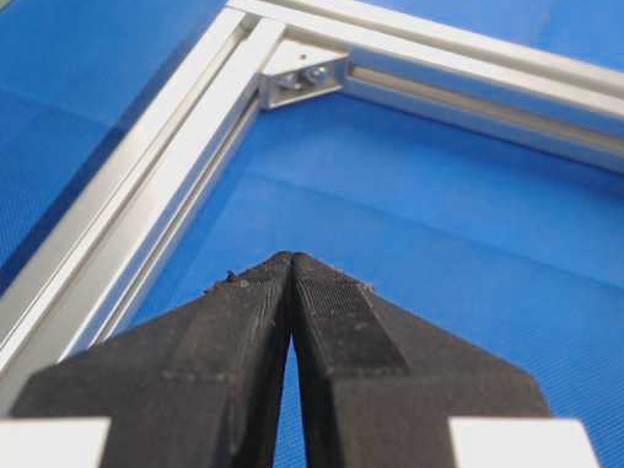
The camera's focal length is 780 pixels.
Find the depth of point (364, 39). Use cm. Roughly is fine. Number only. 34
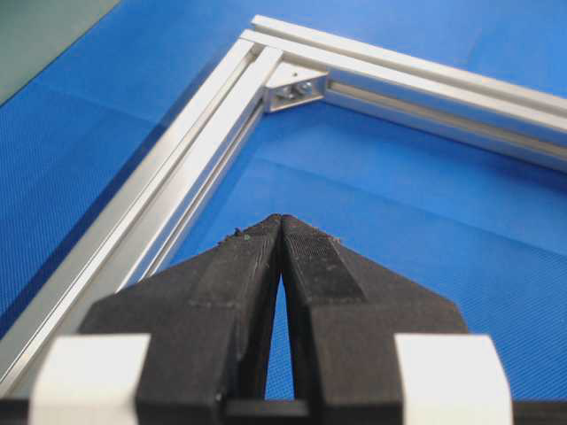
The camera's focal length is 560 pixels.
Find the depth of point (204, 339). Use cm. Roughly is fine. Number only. 7
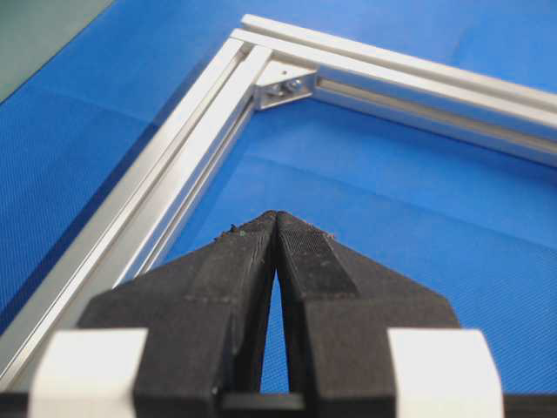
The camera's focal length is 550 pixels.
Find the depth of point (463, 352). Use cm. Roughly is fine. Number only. 7
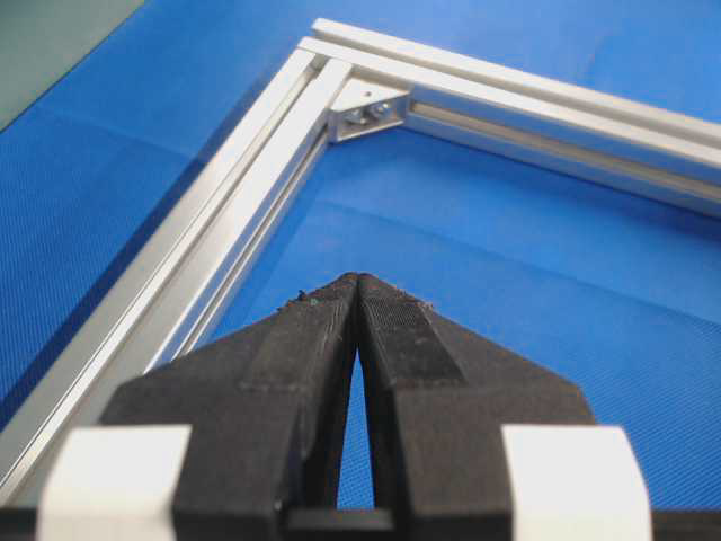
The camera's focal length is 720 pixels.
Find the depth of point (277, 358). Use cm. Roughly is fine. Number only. 9
